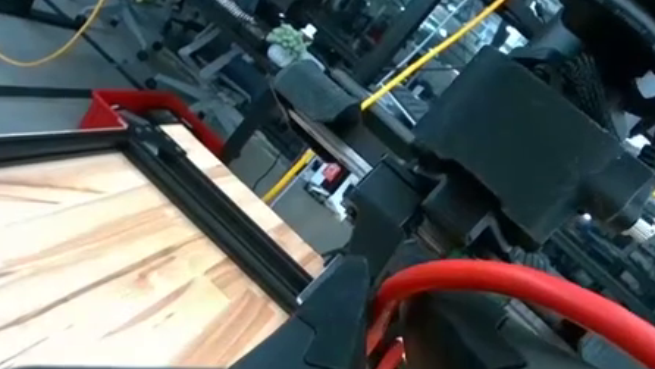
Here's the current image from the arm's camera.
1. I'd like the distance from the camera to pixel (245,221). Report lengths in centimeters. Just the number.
61.7
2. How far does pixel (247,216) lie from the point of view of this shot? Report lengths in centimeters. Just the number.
62.9
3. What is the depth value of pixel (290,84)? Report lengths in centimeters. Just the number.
19.4
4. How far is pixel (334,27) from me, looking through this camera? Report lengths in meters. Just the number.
3.356
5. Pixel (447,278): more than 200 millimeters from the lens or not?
No.
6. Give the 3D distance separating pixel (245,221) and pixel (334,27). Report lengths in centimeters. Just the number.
297.4
